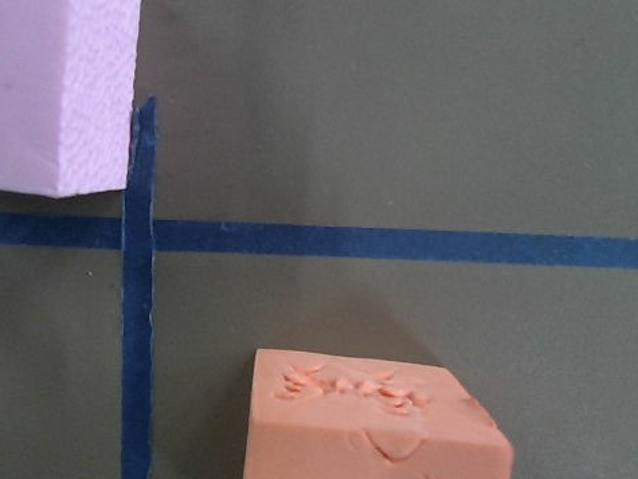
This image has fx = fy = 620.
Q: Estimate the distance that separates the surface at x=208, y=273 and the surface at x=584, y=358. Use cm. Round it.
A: approx. 13 centimeters
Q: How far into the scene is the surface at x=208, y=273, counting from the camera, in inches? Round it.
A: approx. 8 inches
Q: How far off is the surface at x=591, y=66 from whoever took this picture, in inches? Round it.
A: approx. 8 inches
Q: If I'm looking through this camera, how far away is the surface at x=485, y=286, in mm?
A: approx. 201 millimeters
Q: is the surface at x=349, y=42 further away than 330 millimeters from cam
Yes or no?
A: no
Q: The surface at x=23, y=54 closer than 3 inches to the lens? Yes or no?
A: no
